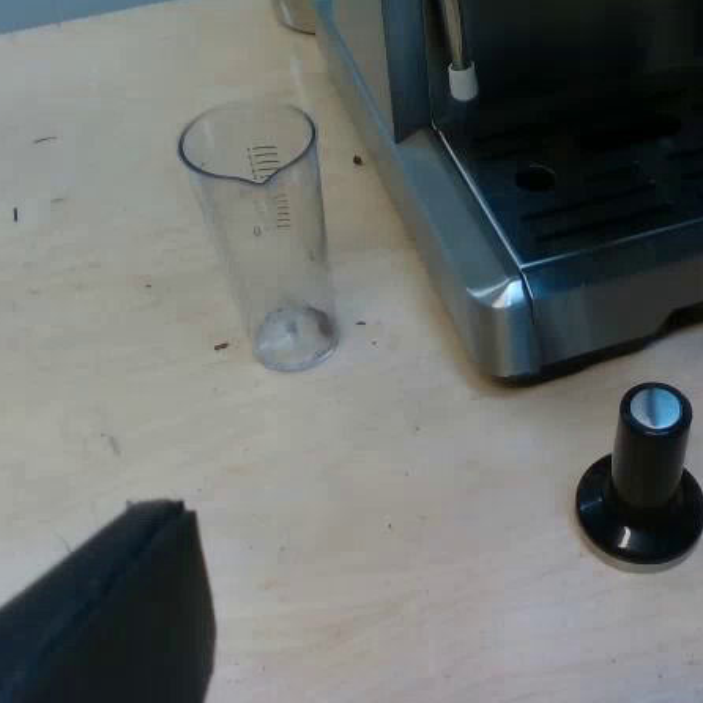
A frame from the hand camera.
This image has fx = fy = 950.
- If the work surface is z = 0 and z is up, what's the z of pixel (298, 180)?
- 10 centimeters.
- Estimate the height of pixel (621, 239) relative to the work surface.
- 6 centimeters.
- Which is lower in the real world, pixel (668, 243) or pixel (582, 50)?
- Pixel (668, 243).
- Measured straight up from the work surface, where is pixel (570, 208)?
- 6 centimeters.
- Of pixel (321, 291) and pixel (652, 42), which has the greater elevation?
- Pixel (652, 42).
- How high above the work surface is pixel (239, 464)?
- 0 centimeters.
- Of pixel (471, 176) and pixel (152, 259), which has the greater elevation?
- Pixel (471, 176).
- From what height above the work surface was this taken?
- 32 centimeters.
